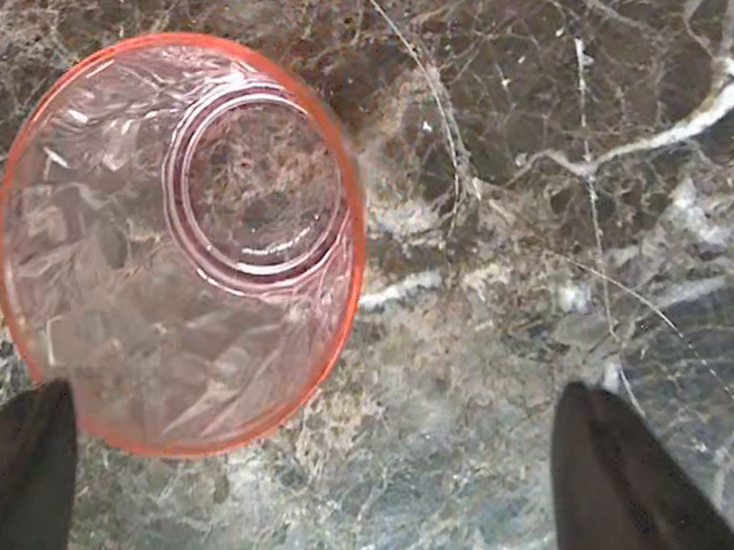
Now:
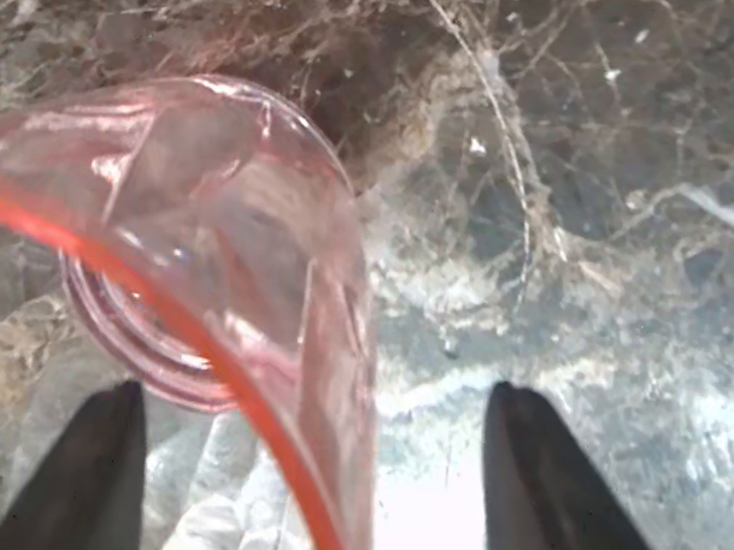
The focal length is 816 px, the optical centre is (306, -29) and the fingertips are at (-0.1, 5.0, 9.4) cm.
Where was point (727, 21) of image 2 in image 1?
[569, 51]
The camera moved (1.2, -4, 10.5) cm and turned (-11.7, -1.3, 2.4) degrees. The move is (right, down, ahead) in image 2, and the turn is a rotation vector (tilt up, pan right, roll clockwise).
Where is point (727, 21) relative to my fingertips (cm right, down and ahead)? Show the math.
In image 1: (569, 51)
Lens distortion: small
With the camera's turn undone = (569, 51) rotated by (11.7, 1.3, -2.4) degrees = (590, -128)
Parallax in y = -128 − 21 = -149 px
Pixels from centre = -128 − (-29) = -99 px
Depth = (focal length × move down − pixels from centre × move ahead) ÷ parallax = (816 × (-4) − (-99) × 10.5) ÷ (-149) = (-3264 − (-1039.5)) ÷ (-149) = -2224.5 ÷ (-149) = 14.9 cm
Right of the camera = (x − centre x) × depth ÷ focal length = (727 − 306) × 14.9 ÷ 816 = 7.7 cm
Down from the camera = (y − centre y) × depth ÷ focal length = (21 − (-29)) × 14.9 ÷ 816 = 0.9 cm
Offset = (right, down, depth) − fingertips = (7.7, 0.9, 14.9) − (-0.1, 5.0, 9.4) = (7.8, -4.1, 5.5) cm
Between the fingers? no
